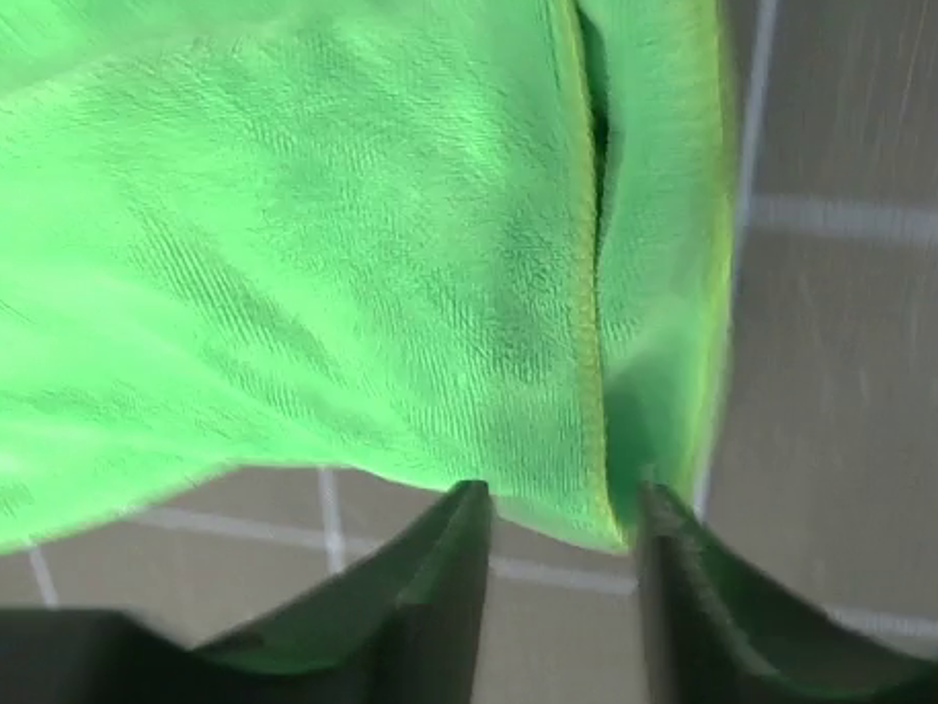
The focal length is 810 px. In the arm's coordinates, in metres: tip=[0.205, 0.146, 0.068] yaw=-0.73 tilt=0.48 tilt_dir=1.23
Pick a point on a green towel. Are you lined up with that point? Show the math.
Green towel: at (286, 189)
Where the gripper would land: (587, 434)
Offset right in the image ≈ -0.067 m
Offset up in the image ≈ 0.049 m
Image right, in the arm's axes = (cos(yaw), sin(yaw)) = (cos(-0.73), sin(-0.73)) = (0.745, -0.667)
Image up, in the arm's axes = (-sin(yaw), cos(yaw)) = (0.667, 0.745)
Move = offset right × image right + offset up × image up = -0.067 × (0.745, -0.667) + 0.049 × (0.667, 0.745) = (-0.017, 0.081) m
Goal = tip + move = (0.205, 0.146) + (-0.017, 0.081) = (0.188, 0.227) m
Distance to move = √((-0.017)² + 0.081²) = 0.083 m
Lined up (within 0.02 m)? 0.083 ≥ 0.02, so no
